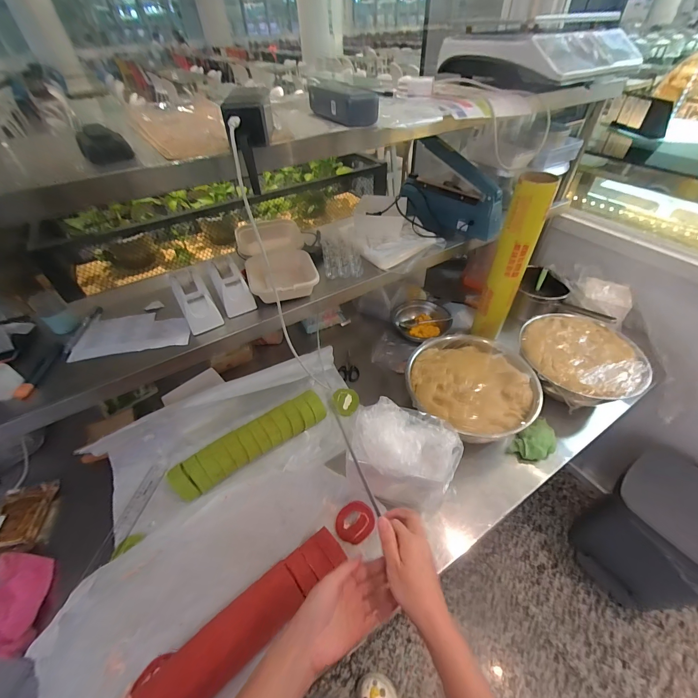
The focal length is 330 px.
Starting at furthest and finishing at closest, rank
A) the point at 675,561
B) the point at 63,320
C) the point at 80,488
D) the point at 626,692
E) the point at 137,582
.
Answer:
the point at 626,692 > the point at 675,561 > the point at 80,488 > the point at 63,320 > the point at 137,582

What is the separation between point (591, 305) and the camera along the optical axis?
0.972 metres

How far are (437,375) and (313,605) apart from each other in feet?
1.739

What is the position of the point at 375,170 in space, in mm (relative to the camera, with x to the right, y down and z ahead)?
(110, -729, 1332)

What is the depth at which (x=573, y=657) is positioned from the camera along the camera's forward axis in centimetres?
110.0

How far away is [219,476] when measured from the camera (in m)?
0.725

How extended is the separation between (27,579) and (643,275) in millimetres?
1703

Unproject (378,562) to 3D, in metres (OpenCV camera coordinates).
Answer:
(0.043, 0.306, 0.467)

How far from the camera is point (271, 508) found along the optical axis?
0.682m

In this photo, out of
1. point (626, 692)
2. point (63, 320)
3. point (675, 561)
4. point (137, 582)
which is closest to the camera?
point (137, 582)

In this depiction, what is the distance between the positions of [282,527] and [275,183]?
1263mm

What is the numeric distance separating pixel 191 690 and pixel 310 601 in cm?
26.5

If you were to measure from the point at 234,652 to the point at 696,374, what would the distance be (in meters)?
1.333

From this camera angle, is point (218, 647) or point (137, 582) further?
point (137, 582)

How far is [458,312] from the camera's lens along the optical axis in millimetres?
1143

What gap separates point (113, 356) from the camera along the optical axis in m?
0.611

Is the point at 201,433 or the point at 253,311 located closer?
the point at 253,311

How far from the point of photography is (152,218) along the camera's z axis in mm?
1080

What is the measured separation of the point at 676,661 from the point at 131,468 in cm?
181.9

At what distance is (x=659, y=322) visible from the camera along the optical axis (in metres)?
1.001

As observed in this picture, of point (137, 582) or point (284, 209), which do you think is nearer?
point (137, 582)

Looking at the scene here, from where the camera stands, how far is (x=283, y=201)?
1243mm

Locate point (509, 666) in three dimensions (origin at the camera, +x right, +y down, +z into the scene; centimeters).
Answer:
(54.2, 107.3, 110.2)
